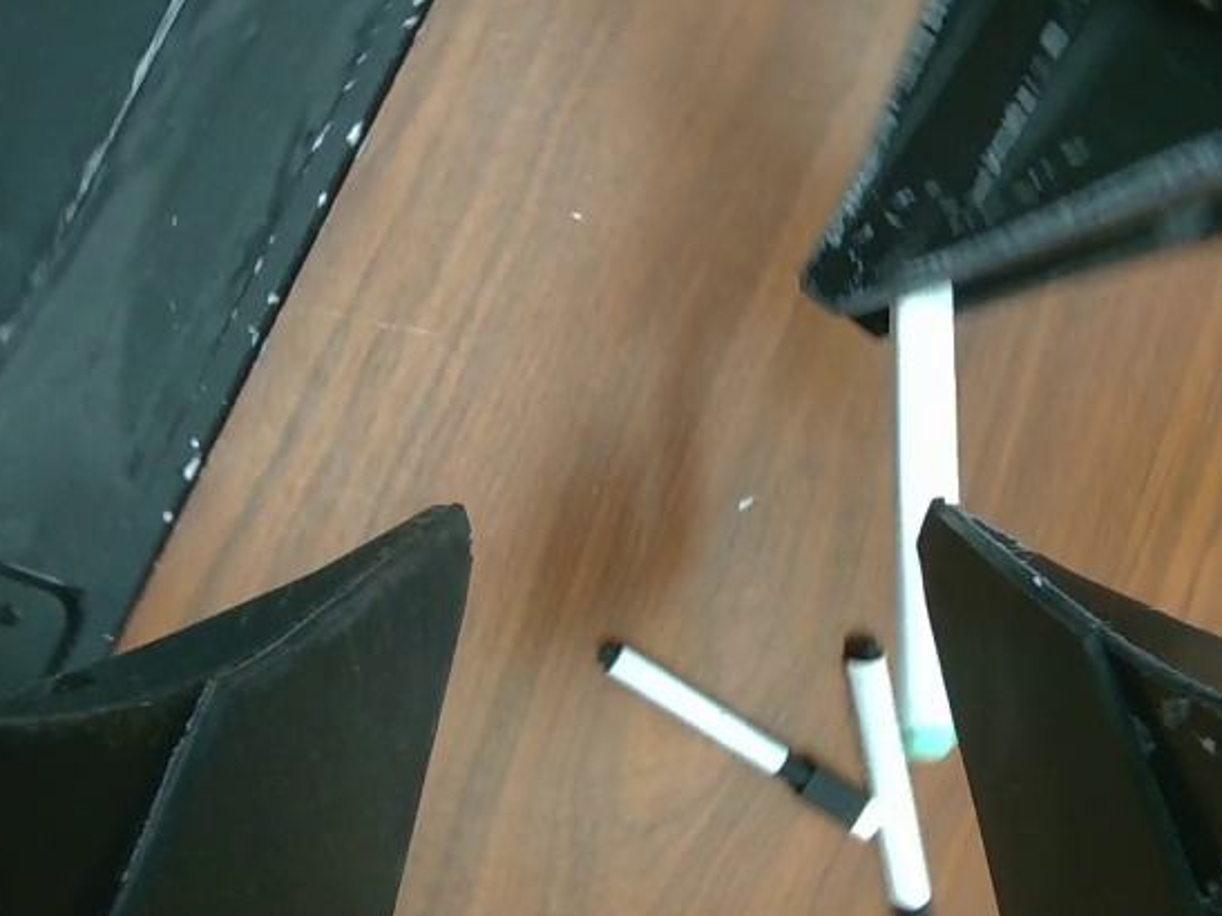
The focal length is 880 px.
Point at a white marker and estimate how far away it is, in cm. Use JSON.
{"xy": [812, 783], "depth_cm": 29.0}
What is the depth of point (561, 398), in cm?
28.8
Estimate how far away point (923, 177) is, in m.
0.161
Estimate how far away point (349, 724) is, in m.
0.102
